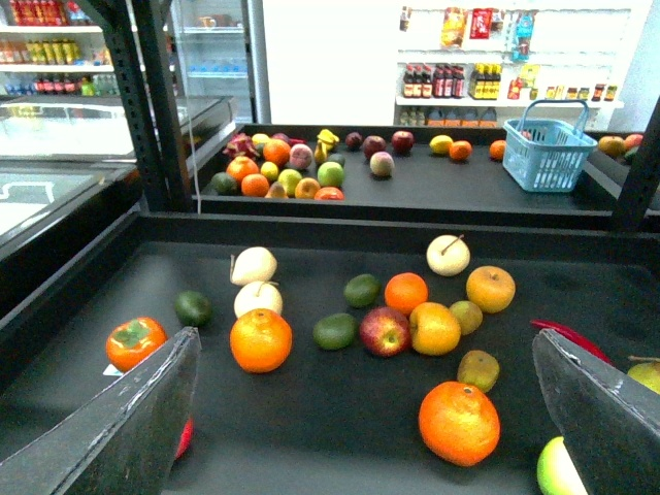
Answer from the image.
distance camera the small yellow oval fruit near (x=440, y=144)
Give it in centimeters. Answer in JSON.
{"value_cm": 153.3}

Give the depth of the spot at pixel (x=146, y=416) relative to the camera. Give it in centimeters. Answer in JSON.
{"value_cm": 7.6}

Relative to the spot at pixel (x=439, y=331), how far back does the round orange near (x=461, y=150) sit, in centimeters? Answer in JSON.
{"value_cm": 83.4}

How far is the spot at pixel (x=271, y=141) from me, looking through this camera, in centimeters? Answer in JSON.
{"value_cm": 143.4}

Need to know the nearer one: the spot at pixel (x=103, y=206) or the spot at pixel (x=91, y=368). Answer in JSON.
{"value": "spot at pixel (x=91, y=368)"}

